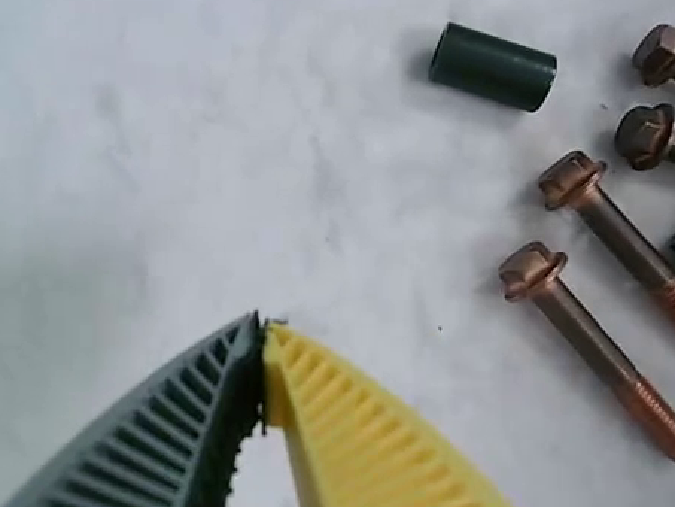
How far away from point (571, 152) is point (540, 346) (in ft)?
0.17

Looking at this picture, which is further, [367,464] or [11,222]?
[11,222]

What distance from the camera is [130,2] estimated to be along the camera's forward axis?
181 mm

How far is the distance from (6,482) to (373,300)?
4.10 inches

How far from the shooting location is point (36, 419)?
171 mm

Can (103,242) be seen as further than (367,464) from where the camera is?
Yes

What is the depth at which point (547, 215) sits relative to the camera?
19.1 centimetres

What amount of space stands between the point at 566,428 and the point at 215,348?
0.359 ft

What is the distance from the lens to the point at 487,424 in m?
0.18

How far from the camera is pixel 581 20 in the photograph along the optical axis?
19.7cm

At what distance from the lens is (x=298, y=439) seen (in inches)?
4.16

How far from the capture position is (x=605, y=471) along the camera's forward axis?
0.613 feet

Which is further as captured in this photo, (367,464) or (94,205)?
(94,205)

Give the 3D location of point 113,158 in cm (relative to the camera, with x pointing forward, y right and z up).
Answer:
(17.8, -6.0, 2.5)

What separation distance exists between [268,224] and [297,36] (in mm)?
54

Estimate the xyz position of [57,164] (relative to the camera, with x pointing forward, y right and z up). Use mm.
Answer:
(176, -75, 24)

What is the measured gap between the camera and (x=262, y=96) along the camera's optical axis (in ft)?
0.60

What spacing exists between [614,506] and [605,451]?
0.047ft

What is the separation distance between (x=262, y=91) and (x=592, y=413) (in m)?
0.12

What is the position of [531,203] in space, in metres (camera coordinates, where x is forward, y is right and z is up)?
(0.191, 0.053, 0.014)

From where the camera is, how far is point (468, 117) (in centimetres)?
19.0
